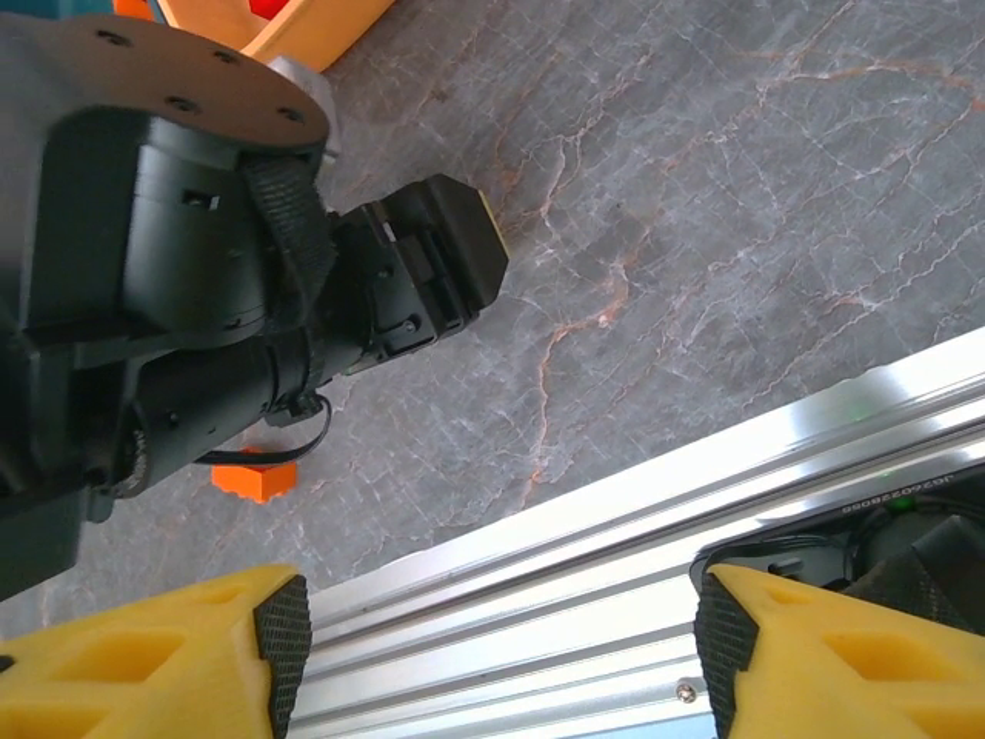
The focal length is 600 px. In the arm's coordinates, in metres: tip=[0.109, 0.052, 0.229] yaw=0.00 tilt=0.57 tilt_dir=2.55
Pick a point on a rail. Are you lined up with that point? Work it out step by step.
Rail: pixel (616, 539)
Spot straight below the gripper: (716, 377)
Error right in the image ≈ -0.046 m
Error up in the image ≈ -0.092 m
Image right, in the arm's axes = (cos(yaw), sin(yaw)) = (cos(0.00), sin(0.00)) = (1.000, 0.000)
Image up, in the arm's axes = (-sin(yaw), cos(yaw)) = (0.000, 1.000)
Move = error right * image right + error up * image up = -0.046 * (1.000, 0.000) + (-0.092) * (0.000, 1.000) = (-0.046, -0.092) m
Target = tip + move = (0.109, 0.052) + (-0.046, -0.092) = (0.063, -0.040) m
Length of the move = sqrt((-0.046)^2 + (-0.092)^2) = 0.103 m
Lined up (within 0.02 m)? 0.103 >= 0.02, so no
